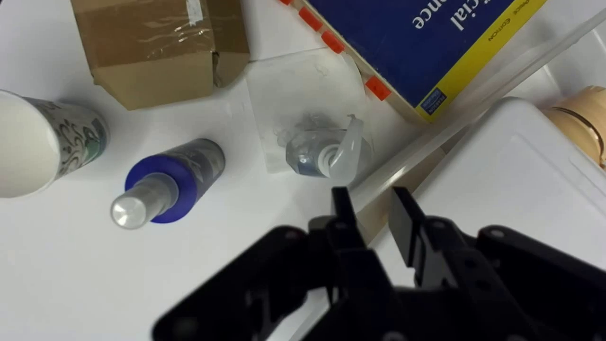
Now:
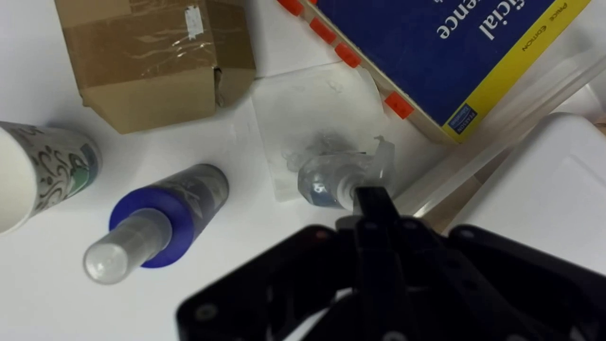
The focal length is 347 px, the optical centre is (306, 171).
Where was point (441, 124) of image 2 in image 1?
[414, 105]
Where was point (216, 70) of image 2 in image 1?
[214, 54]
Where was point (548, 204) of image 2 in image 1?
[496, 175]
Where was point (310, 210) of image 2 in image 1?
[298, 181]
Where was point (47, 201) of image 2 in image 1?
[67, 168]
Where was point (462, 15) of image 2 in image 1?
[435, 7]
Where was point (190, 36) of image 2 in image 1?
[191, 22]
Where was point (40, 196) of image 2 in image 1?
[62, 162]
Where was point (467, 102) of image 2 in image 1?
[437, 86]
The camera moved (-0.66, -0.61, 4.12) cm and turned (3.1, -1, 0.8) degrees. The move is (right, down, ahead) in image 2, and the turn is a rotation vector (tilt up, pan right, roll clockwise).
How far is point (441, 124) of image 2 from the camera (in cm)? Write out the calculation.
Match in image 1: (414, 105)
Lens distortion: small
Without the rotation = (414, 105) rotated by (-3.1, 1, -0.8) degrees = (419, 122)
Disparity in x = 419 − 441 = -22 px
Pixels from centre = 419 − 306 = 113 px
Depth = (focal length × move right − pixels from centre × move ahead) / disparity = (347 × (-0.66) − 113 × 4.12) / (-22) = (-229.02 − 465.56) / (-22) = -694.58 / (-22) = 31.6 cm
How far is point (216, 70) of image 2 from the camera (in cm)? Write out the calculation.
Match in image 1: (214, 54)
Lens distortion: small
Without the rotation = (214, 54) rotated by (-3.1, 1, -0.8) degrees = (220, 76)
Disparity in y = 76 − 70 = 6 px, too small to triangulate
Estimated depth ≈ 28.0 cm
